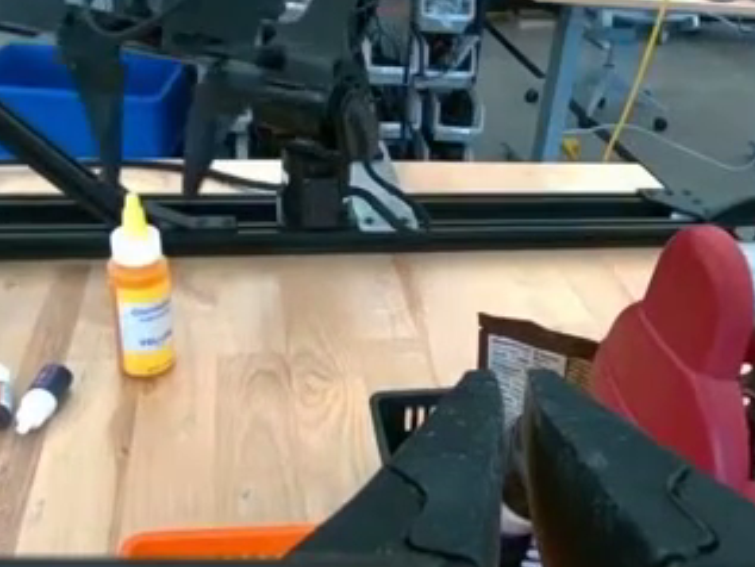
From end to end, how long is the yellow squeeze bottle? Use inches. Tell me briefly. 4.5 inches.
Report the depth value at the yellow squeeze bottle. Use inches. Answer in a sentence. Its depth is about 17.4 inches.
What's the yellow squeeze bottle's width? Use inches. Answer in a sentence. It measures about 1.3 inches.
